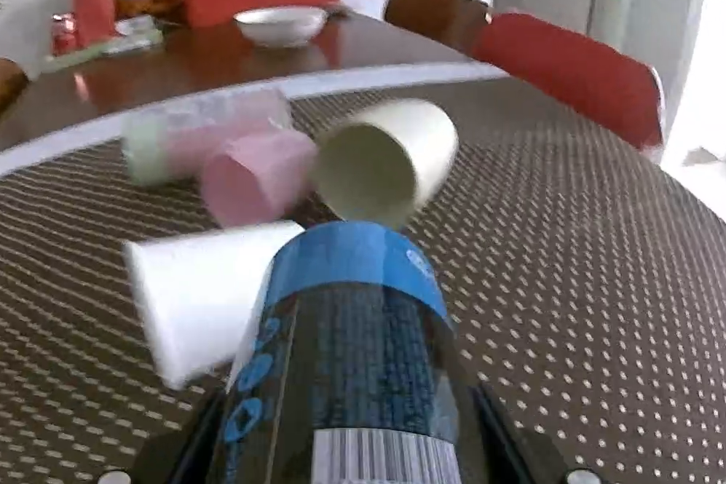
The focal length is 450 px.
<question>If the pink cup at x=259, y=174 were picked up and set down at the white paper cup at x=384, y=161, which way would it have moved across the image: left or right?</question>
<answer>right</answer>
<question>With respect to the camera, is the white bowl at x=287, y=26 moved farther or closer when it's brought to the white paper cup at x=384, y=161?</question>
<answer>closer</answer>
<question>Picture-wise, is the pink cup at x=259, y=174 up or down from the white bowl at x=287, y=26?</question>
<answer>down</answer>
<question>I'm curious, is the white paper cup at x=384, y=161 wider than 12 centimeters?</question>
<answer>No.</answer>
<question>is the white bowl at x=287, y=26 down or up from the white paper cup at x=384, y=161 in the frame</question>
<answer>up</answer>
